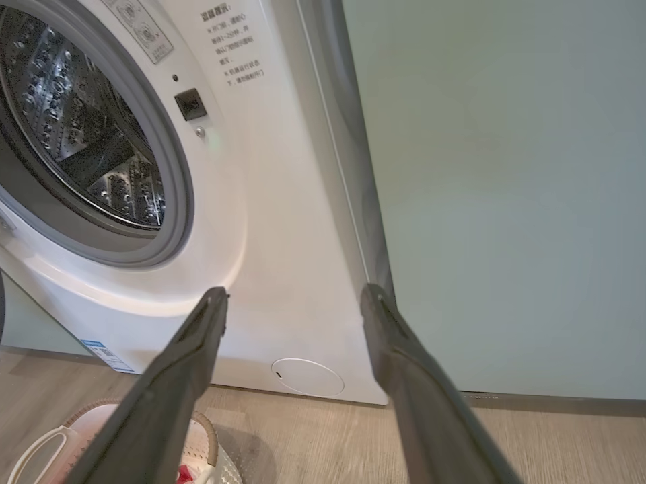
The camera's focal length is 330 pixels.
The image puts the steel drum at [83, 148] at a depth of 20.8 inches.
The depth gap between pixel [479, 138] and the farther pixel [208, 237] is 5.2 inches.
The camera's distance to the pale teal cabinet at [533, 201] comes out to 9.8 inches.
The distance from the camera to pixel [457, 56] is 7.8 inches.
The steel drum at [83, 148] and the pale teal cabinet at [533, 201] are 25.3 inches apart.
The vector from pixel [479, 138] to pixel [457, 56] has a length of 2.2 inches.
